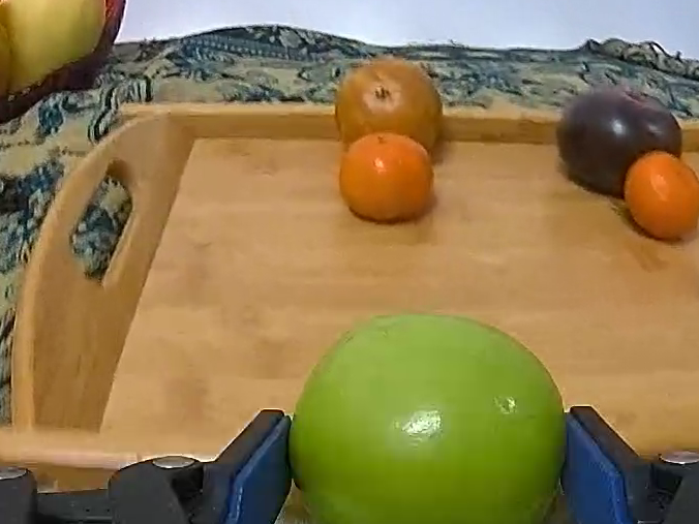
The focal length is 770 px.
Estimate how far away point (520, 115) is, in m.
0.431
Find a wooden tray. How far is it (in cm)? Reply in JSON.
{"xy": [270, 331], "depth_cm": 27.7}
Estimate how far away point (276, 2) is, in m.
0.733
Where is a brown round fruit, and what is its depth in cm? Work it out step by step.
Pixel: (389, 103)
Endpoints: (336, 97), (443, 109)
Span in the image = √((443 − 336)² + (109 − 97)²) = 108 px
Physical span ≈ 5.3 cm
Depth = focal length × physical span ÷ span in the image = 770 × 5.3 ÷ 108 = 37.8 cm
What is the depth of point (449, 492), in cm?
12.7
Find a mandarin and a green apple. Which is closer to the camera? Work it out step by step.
Mandarin: at (386, 191), depth ≈ 33.7 cm
Green apple: at (427, 444), depth ≈ 12.8 cm
Compare the depths: 12.8 < 33.7
Closer to the camera: green apple
